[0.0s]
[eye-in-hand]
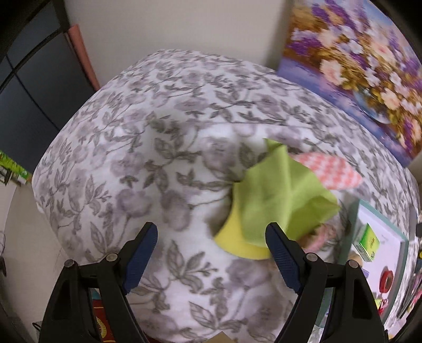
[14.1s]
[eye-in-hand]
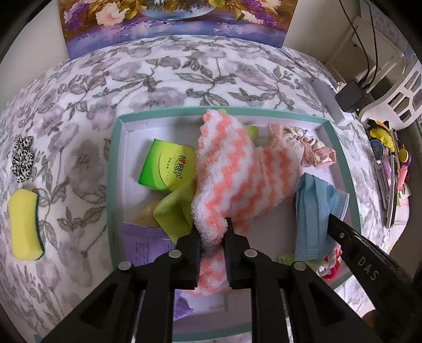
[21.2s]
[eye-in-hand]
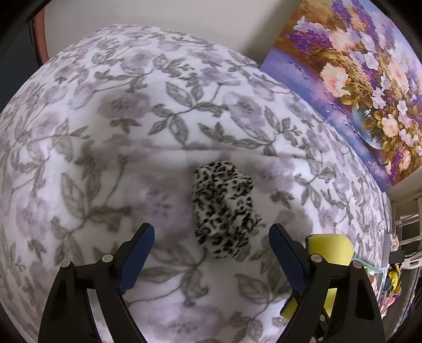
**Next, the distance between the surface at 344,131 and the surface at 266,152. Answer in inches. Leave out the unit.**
11.4

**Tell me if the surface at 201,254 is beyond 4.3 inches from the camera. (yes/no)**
Yes

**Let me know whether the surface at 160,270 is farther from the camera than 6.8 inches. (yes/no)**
No

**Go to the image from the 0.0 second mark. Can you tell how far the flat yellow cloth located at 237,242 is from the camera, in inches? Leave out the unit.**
7.1

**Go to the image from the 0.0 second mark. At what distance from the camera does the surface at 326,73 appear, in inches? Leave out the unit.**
10.9

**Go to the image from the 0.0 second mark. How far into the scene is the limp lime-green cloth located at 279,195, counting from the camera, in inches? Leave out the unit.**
6.3

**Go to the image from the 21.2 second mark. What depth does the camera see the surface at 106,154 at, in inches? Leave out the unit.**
5.2

